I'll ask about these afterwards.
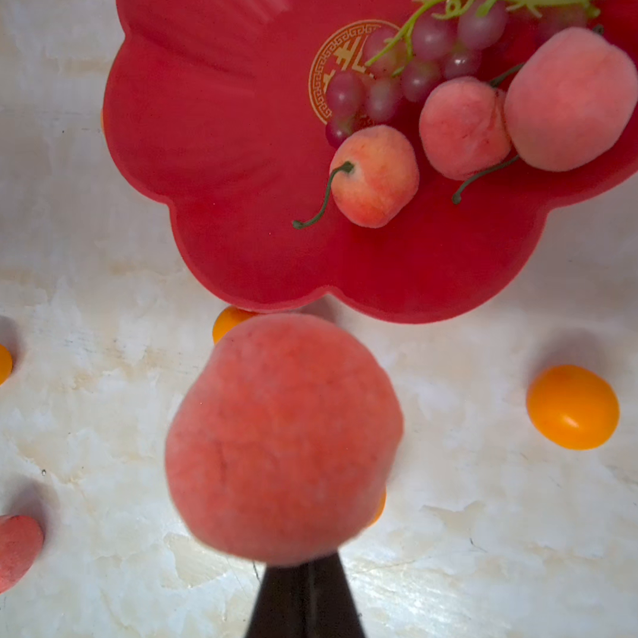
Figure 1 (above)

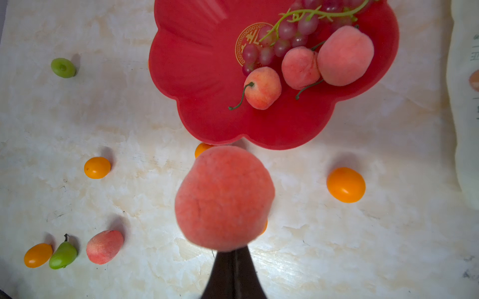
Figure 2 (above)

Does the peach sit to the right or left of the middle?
Right.
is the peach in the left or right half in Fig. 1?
Right.
